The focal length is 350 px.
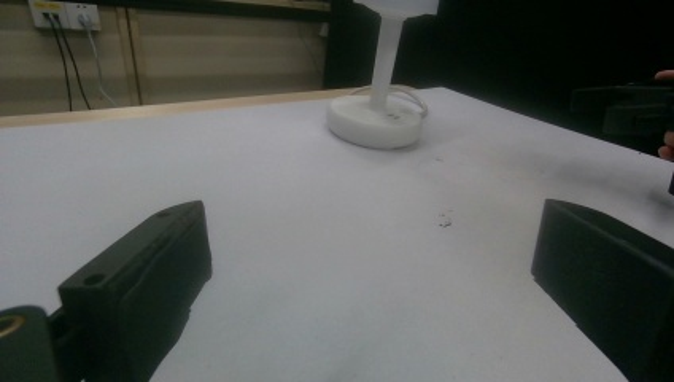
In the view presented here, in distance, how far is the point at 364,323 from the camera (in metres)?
0.182

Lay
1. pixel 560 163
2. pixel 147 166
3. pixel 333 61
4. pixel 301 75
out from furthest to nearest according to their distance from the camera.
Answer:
pixel 301 75 > pixel 333 61 > pixel 560 163 > pixel 147 166

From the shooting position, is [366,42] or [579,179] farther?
[366,42]

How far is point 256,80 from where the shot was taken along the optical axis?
1.701 m

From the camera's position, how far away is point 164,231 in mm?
73

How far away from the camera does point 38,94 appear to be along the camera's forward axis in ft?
3.768

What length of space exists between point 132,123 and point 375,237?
28.6 cm

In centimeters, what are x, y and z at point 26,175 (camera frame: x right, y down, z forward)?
(-22.9, -1.1, 25.3)

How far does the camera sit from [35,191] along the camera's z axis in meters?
0.239

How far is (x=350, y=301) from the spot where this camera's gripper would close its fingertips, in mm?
99

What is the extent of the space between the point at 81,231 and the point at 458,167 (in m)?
0.339

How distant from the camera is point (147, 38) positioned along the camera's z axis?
1.300m

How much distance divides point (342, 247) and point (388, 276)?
0.037 meters

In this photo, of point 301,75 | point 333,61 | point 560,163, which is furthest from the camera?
point 301,75

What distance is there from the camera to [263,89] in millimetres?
1750

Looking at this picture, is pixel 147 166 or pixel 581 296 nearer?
pixel 581 296

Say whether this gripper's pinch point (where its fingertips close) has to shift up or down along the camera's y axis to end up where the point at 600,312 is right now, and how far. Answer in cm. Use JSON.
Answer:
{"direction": "down", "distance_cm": 1.9}

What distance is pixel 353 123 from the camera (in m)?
0.379

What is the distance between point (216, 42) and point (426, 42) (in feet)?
3.083

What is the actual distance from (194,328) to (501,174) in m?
0.340

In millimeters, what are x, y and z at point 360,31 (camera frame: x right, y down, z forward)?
(101, -652, 1405)

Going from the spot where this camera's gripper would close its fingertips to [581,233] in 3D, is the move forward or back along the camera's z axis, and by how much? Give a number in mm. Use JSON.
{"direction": "back", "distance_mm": 36}

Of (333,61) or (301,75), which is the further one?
(301,75)

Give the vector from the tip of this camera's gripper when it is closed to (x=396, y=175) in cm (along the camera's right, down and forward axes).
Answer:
(4.9, -2.1, 22.5)

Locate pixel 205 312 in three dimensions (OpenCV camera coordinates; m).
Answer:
(-0.066, 0.062, 0.174)

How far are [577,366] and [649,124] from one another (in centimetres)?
22.8

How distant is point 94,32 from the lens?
1180mm
